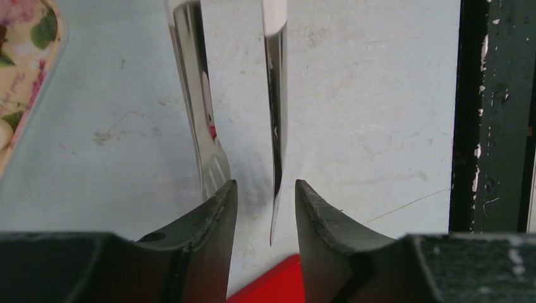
Q: State the lateral offset of the red lid @ <272, 284> with respect to the gripper tips. Answer in mm. Answer in JSON. Positive means right.
A: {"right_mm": 4}
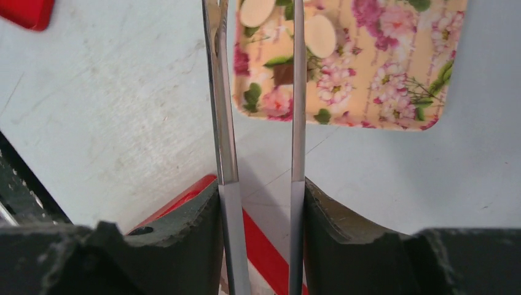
Q: State the lateral offset of the tray @ <393, 74> with respect to the gripper tips. Answer in mm. Answer in JSON. Positive means right.
A: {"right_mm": 136}
